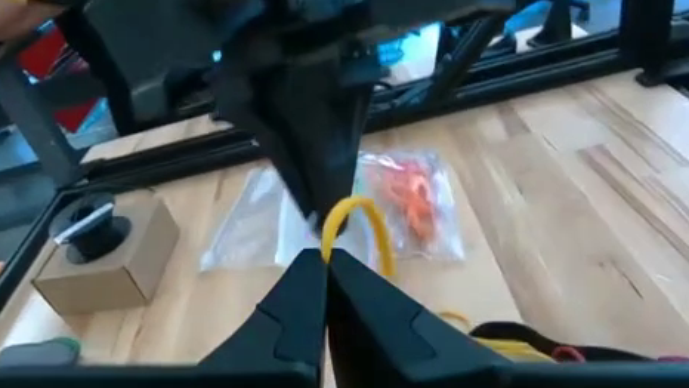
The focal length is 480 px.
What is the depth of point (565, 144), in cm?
45.6
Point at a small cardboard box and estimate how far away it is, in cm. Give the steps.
Location: (110, 283)
Opposite edges: (57, 312), (172, 216)
Size in the image = sqrt((172 - 57)^2 + (312 - 216)^2) = 150 px
Actual size: about 14.5 cm
Distance from the camera = focal length * actual size / size in the image = 480 * 14.5 / 150 = 46.4 cm
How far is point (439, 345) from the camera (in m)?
0.06
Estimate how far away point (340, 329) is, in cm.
8.7
